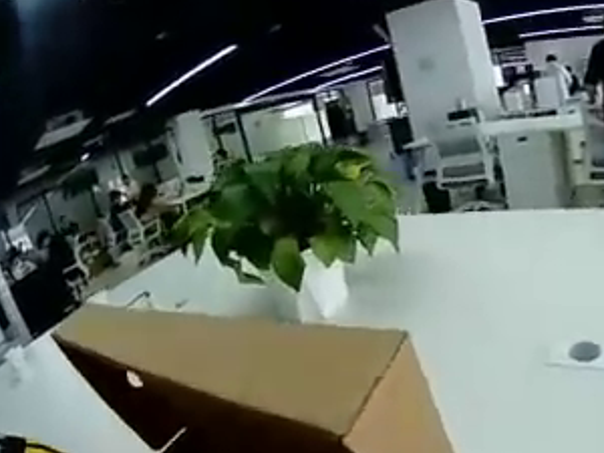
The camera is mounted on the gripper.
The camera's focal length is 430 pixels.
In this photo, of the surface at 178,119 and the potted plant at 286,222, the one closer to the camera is the potted plant at 286,222.
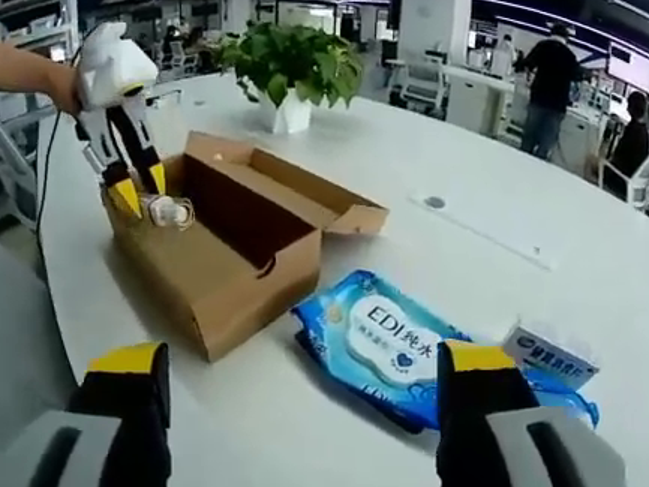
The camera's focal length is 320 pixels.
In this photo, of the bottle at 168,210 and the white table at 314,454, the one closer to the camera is the white table.
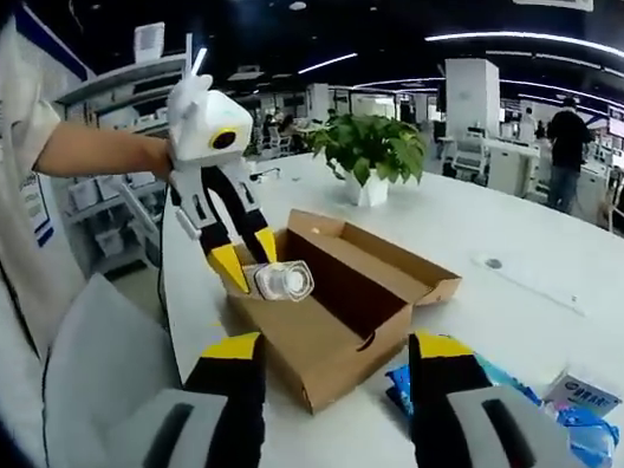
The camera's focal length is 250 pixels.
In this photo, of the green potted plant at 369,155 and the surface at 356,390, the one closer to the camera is the surface at 356,390.
